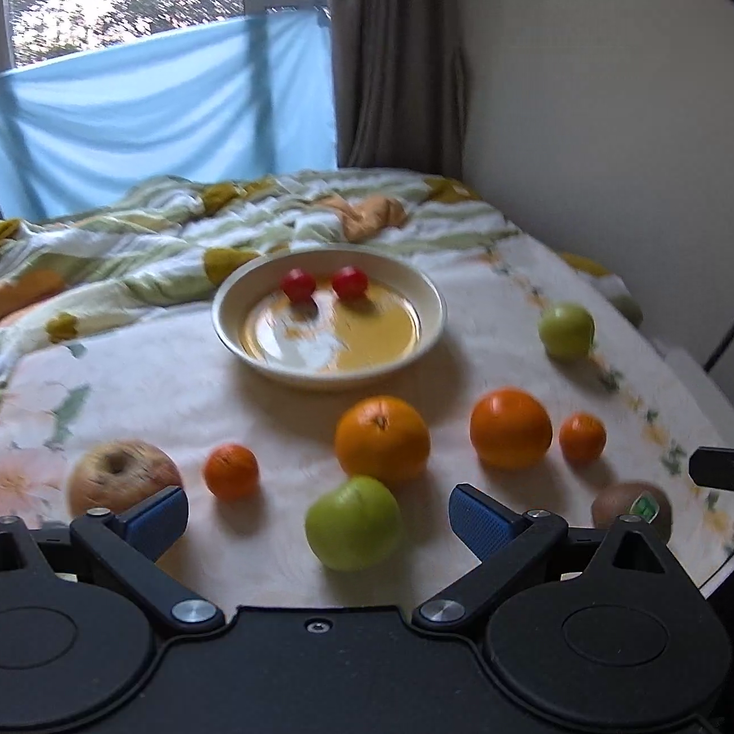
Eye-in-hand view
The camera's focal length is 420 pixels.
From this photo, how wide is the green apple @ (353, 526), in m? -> 0.050
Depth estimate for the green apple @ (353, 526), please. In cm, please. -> 20.2
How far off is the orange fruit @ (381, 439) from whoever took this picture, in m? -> 0.235
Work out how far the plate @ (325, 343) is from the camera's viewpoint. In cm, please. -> 35.3
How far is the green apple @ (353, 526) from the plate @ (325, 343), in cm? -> 18.6
